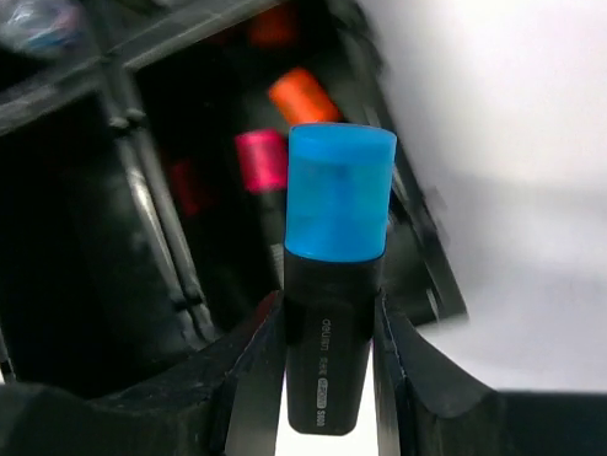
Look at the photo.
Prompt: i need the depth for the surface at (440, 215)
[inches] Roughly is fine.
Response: 11

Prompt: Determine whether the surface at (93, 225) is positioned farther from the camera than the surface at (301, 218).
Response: Yes

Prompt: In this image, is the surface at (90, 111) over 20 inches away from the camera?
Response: No

